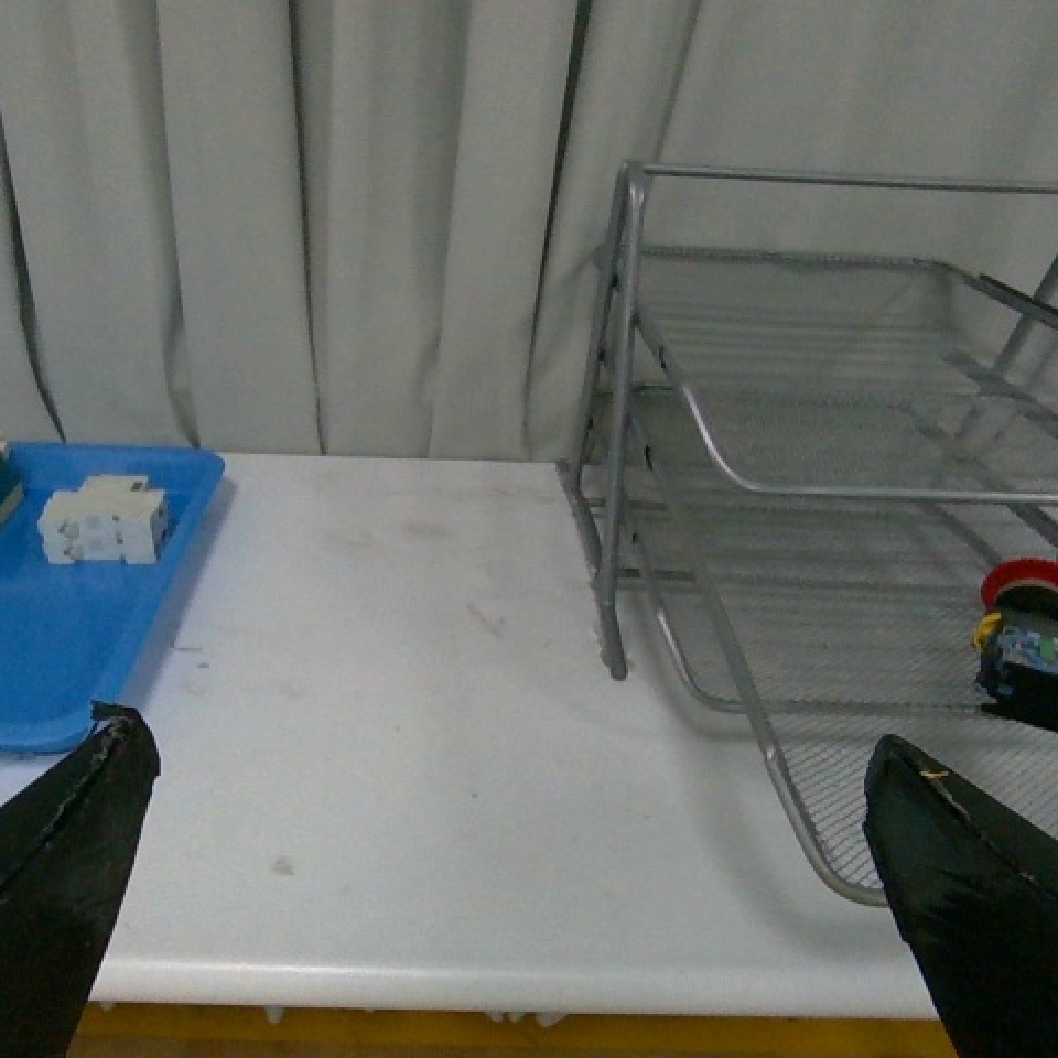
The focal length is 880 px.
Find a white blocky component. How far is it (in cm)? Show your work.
Position in the image: (111, 519)
Edges: (38, 520), (168, 520)
Size in the image = 168 - 38 = 130 px
True size ≈ 8.4 cm
Distance = focal length × true size / size in the image = 880 × 8.4 / 130 = 56.9 cm
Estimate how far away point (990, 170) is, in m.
0.612
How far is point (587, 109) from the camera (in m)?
0.586
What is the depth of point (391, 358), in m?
0.704
